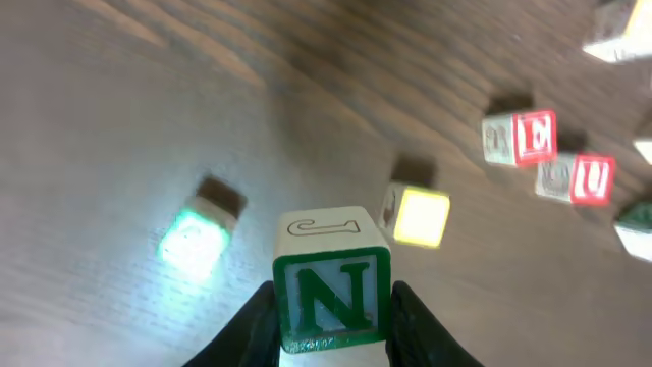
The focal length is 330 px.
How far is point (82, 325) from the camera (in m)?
0.20
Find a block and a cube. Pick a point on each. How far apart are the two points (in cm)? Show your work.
Block: pixel (331, 266), depth ≈ 8.1 cm
Cube: pixel (520, 134), depth ≈ 19.9 cm
Offset in the image plane ≈ 12.6 cm
Depth offset = 19.9 - 8.1 = 11.8 cm
Total distance = √(offset in the image plane² + depth offset²) = √(12.6² + 11.8²) = 17.3 cm
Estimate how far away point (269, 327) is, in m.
0.08
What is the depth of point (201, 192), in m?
0.20
